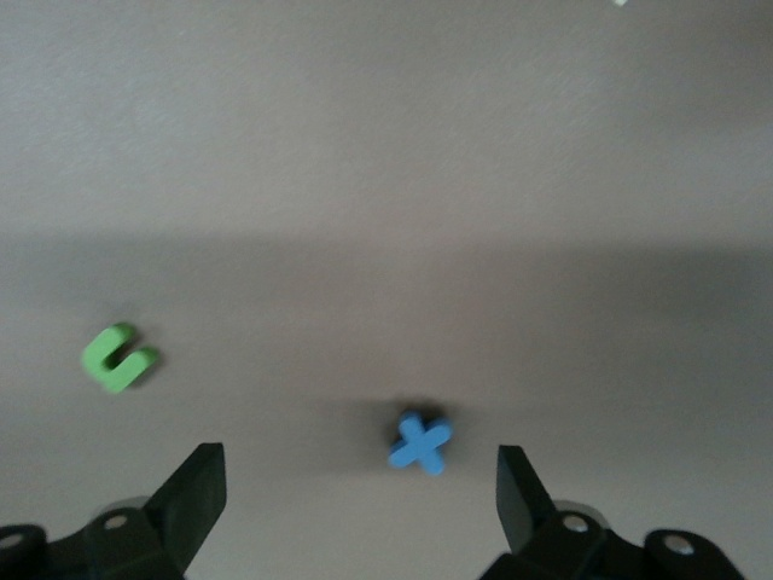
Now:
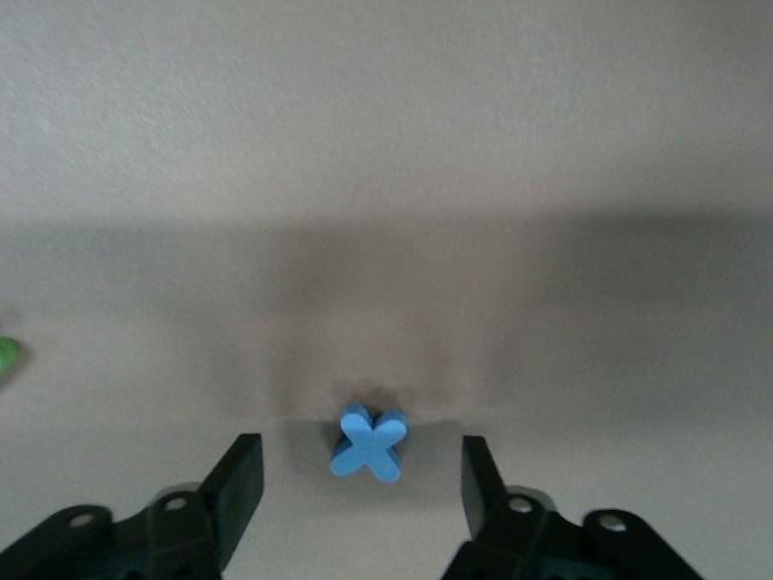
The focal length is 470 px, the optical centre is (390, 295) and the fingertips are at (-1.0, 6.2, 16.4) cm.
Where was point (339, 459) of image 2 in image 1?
[397, 454]
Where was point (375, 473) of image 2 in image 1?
[424, 465]
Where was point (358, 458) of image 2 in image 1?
[411, 453]
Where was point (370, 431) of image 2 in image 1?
[421, 432]
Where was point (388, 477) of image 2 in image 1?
[434, 470]
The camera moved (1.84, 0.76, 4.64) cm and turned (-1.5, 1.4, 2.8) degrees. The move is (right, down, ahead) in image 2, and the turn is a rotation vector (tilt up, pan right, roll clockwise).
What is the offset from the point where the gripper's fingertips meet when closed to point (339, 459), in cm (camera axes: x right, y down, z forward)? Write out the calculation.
Same point in image 1: (397, 454)
Lens distortion: small
Corrected for the turn = (397, 454) rotated by (1.5, -1.4, -2.8) degrees = (393, 440)
Parallax in x = 393 − 339 = 54 px
Pixels from centre = 393 − 390 = 3 px
Depth = (focal length × move right − pixels from centre × move ahead) ÷ parallax = (470 × 1.84 − 3 × 4.64) ÷ 54 = (864.8 − 13.92) ÷ 54 = 850.88 ÷ 54 = 15.8 cm
Right of the camera = (x − centre x) × depth ÷ focal length = (339 − 390) × 15.8 ÷ 470 = -1.7 cm
Down from the camera = (y − centre y) × depth ÷ focal length = (459 − 295) × 15.8 ÷ 470 = 5.5 cm
Offset = (right, down, depth) − fingertips = (-1.7, 5.5, 15.8) − (-1.0, 6.2, 16.4) = (-0.7, -0.7, -0.6) cm
Between the fingers? yes
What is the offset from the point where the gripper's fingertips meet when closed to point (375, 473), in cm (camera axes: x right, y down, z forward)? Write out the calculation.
Same point in image 1: (424, 465)
Lens distortion: small
Corrected for the turn = (424, 465) rotated by (1.5, -1.4, -2.8) degrees = (420, 449)
Parallax in x = 420 − 375 = 45 px
Pixels from centre = 420 − 390 = 30 px
Depth = (focal length × move right − pixels from centre × move ahead) ÷ parallax = (470 × 1.84 − 30 × 4.64) ÷ 45 = (864.8 − 139.2) ÷ 45 = 725.6 ÷ 45 = 16.1 cm
Right of the camera = (x − centre x) × depth ÷ focal length = (375 − 390) × 16.1 ÷ 470 = -0.5 cm
Down from the camera = (y − centre y) × depth ÷ focal length = (473 − 295) × 16.1 ÷ 470 = 6.1 cm
Offset = (right, down, depth) − fingertips = (-0.5, 6.1, 16.1) − (-1.0, 6.2, 16.4) = (0.5, -0.1, -0.3) cm
Between the fingers? yes
